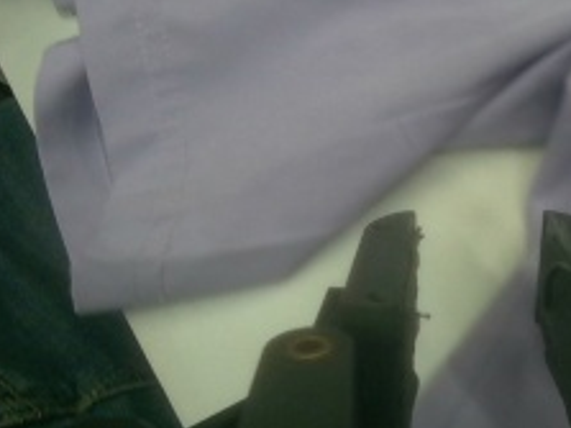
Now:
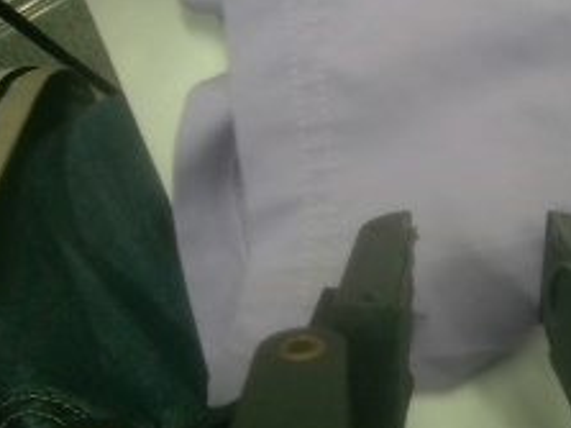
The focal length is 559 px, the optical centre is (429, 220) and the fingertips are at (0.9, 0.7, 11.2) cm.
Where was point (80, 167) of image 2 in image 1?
out of view
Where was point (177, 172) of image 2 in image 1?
[39, 118]
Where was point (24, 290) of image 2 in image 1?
out of view
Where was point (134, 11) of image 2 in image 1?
[17, 18]
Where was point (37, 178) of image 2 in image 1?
out of view
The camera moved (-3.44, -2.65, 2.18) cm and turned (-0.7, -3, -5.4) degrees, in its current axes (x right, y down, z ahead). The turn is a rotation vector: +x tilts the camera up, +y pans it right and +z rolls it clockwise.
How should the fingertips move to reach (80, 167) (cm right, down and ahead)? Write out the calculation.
Same point in image 1: out of view, so can't triangulate
Estimated depth ≈ 24.6 cm
Right of the camera = (x − centre x) × depth / focal length = (80 − 429) × 24.6 / 559 = -15.4 cm
Down from the camera = (y − centre y) × depth / focal length = (167 − 220) × 24.6 / 559 = -2.3 cm
Offset = (right, down, depth) − fingertips = (-15.4, -2.3, 24.6) − (0.9, 0.7, 11.2) = (-16.3, -3.0, 13.4) cm
Between the fingers? no
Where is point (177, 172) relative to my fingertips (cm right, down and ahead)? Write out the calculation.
Same point in image 1: (39, 118)
Lens distortion: small
Corrected for the turn = (39, 118) rotated by (0.7, 3, 5.4) degrees = (91, 81)
Shift in y = 81 − 172 = -91 px
Pixels from centre = 81 − 220 = -139 px
Depth = (focal length × move down − pixels from centre × move ahead) / shift = (559 × (-2.65) − (-139) × 2.18) / (-91) = (-1481.35 − (-303.02)) / (-91) = -1178.33 / (-91) = 12.9 cm
Right of the camera = (x − centre x) × depth / focal length = (177 − 429) × 12.9 / 559 = -5.8 cm
Down from the camera = (y − centre y) × depth / focal length = (172 − 220) × 12.9 / 559 = -1.1 cm
Offset = (right, down, depth) − fingertips = (-5.8, -1.1, 12.9) − (0.9, 0.7, 11.2) = (-6.7, -1.8, 1.7) cm
Between the fingers? no
